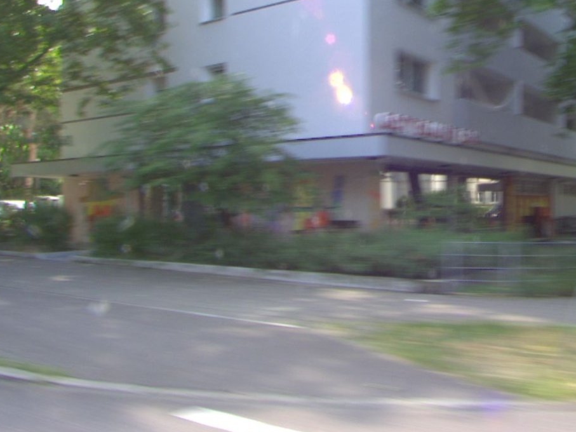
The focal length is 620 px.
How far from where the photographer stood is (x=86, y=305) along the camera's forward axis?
401 inches

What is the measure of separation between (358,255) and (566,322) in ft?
14.2

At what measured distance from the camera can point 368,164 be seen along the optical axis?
1821 centimetres

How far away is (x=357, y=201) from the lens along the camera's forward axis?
60.6ft

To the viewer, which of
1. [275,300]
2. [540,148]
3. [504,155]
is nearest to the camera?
[275,300]

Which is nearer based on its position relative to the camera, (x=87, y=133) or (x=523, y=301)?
(x=523, y=301)

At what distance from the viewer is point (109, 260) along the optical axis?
16.1 metres

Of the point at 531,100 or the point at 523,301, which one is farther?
the point at 531,100

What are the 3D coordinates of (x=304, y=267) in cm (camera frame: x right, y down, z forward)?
(34, 93, 1199)

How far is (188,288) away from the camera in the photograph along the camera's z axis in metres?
11.5

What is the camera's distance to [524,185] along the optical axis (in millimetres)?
27569

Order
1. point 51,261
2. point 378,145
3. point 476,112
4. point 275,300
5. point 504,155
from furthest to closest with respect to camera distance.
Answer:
point 504,155 → point 476,112 → point 51,261 → point 378,145 → point 275,300

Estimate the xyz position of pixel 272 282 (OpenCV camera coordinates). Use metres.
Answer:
(-0.26, 1.21, 12.10)

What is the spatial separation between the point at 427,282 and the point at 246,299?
9.48 ft

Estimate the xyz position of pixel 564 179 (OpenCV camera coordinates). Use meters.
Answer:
(12.88, -1.67, 27.41)

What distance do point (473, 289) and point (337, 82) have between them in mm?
10163

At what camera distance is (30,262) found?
17.4m

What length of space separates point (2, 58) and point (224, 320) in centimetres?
1295

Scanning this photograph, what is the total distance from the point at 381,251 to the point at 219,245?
420cm

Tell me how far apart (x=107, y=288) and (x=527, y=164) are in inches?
643

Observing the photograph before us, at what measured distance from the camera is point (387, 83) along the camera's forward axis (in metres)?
18.9

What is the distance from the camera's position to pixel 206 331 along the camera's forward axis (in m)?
7.80
